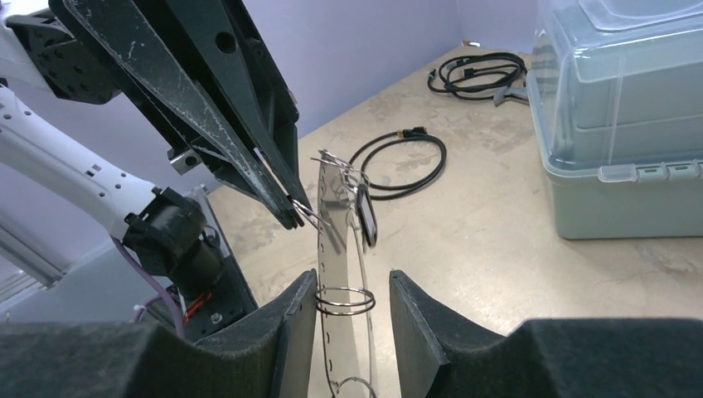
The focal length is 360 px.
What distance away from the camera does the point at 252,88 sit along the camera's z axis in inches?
6.06

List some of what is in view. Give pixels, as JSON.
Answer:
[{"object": "keyring", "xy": [333, 249]}]

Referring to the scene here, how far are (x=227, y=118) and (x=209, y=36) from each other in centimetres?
3.4

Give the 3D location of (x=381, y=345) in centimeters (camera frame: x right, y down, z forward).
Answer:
(2.4, 14.7, 37.3)

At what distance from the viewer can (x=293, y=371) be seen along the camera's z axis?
91mm

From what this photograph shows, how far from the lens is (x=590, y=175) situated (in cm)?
30.9

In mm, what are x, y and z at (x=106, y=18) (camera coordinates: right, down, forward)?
(-98, -72, 138)

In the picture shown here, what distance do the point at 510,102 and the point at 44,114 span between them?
77.7cm

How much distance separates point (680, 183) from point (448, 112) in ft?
1.379

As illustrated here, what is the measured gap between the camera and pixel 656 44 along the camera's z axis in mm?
251

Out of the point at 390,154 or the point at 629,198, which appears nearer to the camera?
the point at 629,198

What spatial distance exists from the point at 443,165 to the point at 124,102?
1.817 feet

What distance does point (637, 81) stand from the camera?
263 millimetres

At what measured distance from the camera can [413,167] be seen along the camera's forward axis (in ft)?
1.907

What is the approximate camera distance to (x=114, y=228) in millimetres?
411

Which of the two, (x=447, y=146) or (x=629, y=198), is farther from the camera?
(x=447, y=146)

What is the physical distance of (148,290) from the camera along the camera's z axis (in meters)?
0.550

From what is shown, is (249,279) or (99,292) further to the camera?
(99,292)
